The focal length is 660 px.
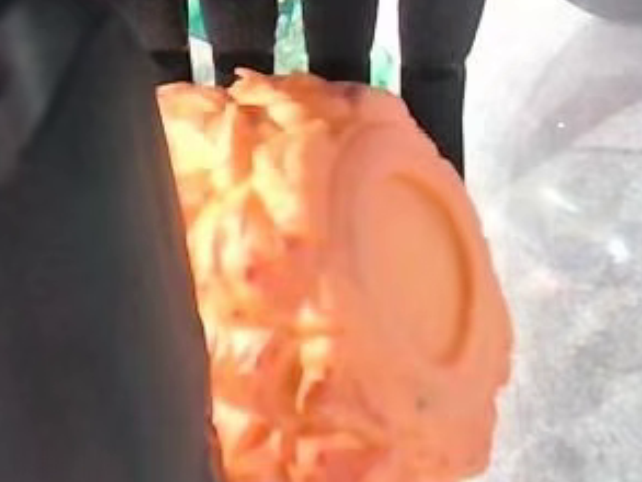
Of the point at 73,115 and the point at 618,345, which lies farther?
the point at 618,345

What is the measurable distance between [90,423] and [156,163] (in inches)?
0.96

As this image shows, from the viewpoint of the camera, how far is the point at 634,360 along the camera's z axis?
0.578 m

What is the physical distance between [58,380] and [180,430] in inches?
0.69

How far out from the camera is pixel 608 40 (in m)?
0.724

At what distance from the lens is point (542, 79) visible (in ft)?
2.559

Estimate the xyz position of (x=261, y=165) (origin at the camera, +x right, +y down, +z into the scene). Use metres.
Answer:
(-0.010, -0.013, 0.110)

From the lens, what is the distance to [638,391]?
56.7 cm

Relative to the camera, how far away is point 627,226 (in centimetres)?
62.9

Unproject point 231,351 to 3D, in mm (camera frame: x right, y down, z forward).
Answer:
(-14, 17, 106)

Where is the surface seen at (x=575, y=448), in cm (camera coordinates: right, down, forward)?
(20.8, 16.7, 59.4)

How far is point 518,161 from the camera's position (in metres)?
0.770

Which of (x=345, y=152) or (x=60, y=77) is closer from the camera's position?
(x=60, y=77)

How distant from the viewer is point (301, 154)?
0.357 ft

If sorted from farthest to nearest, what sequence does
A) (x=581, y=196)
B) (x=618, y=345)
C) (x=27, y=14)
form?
(x=581, y=196) → (x=618, y=345) → (x=27, y=14)

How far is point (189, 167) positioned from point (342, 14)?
40 mm

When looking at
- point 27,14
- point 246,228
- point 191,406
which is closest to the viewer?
point 27,14

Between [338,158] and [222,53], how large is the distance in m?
0.036

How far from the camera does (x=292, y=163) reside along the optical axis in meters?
0.109

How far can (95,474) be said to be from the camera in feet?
0.210

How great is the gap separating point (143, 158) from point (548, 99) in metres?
0.772

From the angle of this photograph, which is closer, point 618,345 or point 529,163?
point 618,345

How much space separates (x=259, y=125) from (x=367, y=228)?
25mm
